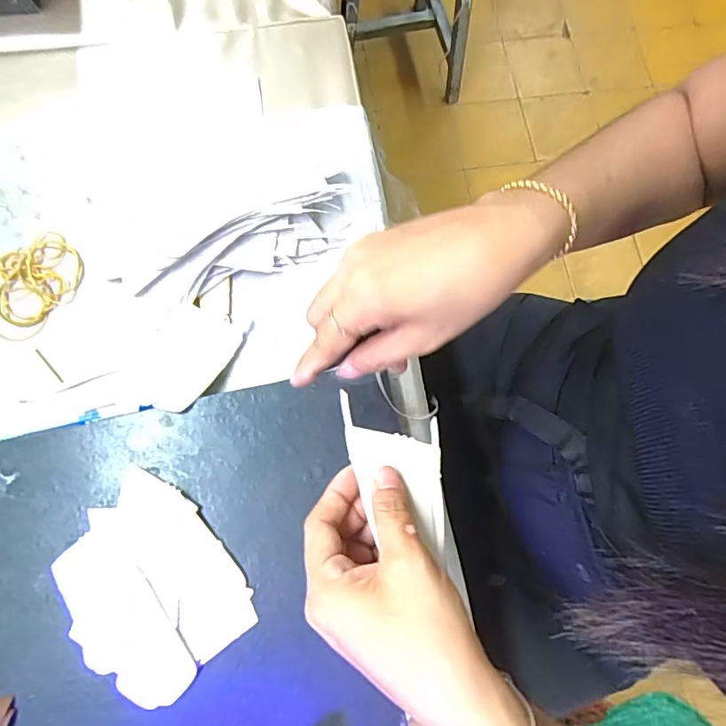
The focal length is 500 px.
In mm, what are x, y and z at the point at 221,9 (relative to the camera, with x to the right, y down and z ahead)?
(-136, -340, 477)

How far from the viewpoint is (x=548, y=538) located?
41.0 centimetres

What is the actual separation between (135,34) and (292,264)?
0.919ft

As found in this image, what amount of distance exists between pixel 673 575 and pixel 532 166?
1.282 metres

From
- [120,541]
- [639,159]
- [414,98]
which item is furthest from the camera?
[414,98]

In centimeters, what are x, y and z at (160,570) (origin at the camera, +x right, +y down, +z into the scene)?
(-13.3, 13.6, 32.5)

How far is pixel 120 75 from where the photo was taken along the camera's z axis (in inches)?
17.77

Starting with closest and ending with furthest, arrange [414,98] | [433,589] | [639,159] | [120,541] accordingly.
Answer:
[433,589] < [639,159] < [120,541] < [414,98]

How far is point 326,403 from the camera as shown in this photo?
14.14 inches

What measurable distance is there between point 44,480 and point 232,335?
162mm

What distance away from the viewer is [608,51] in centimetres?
139.8

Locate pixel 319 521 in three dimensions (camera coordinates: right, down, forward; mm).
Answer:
(-22, 81, 254)

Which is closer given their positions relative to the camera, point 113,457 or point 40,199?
point 113,457

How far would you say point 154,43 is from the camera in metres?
0.465

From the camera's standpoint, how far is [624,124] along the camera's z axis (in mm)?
317

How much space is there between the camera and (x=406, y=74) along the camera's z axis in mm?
1297

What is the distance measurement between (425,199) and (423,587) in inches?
45.91

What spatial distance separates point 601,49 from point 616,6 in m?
0.161

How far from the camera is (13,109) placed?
43.4cm

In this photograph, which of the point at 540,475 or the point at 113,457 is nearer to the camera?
the point at 113,457

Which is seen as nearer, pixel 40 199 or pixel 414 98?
pixel 40 199

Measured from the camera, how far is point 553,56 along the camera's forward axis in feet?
4.552

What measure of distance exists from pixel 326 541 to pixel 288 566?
0.111 meters
